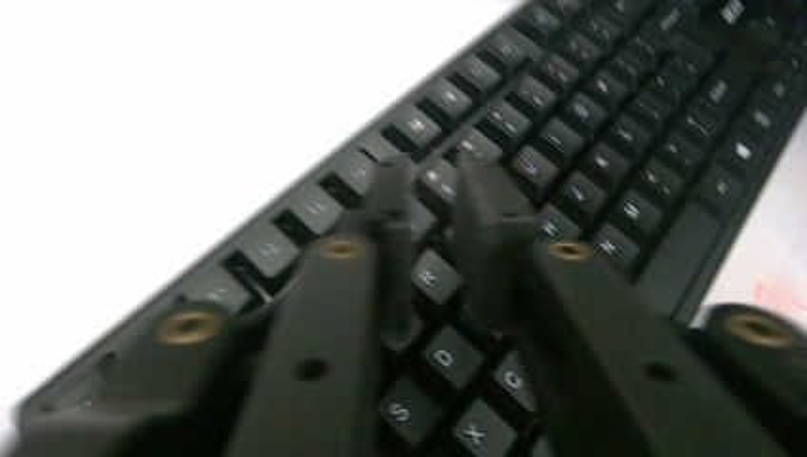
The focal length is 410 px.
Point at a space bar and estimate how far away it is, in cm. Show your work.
Pixel: (670, 271)
Edge pixels: (659, 248), (696, 270)
Span in pixels = sqrt((696 - 659)^2 + (270 - 248)^2) = 43 px
Real span: about 1.5 cm
Distance = focal length * real span / span in pixels = 410 * 1.5 / 43 = 14.3 cm
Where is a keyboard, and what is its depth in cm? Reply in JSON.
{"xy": [627, 99], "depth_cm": 17.2}
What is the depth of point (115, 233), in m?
0.138
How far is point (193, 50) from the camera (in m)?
0.177
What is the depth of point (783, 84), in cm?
18.6
